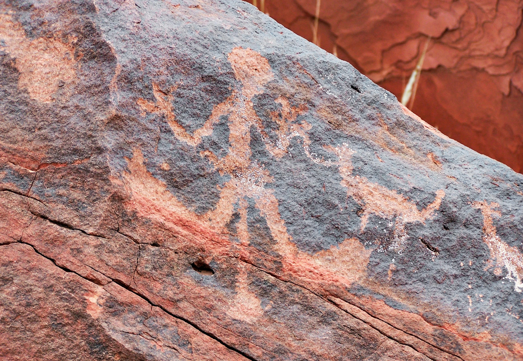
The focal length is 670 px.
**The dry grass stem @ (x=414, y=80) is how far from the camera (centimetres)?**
82.4 cm

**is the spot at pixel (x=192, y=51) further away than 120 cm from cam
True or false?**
False

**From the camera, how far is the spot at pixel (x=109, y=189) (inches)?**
17.9 in

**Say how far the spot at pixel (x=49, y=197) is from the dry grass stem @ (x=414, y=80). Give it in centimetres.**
51.3 cm

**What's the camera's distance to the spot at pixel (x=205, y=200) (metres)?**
0.460 m

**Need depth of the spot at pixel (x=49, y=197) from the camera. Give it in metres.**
0.457 m

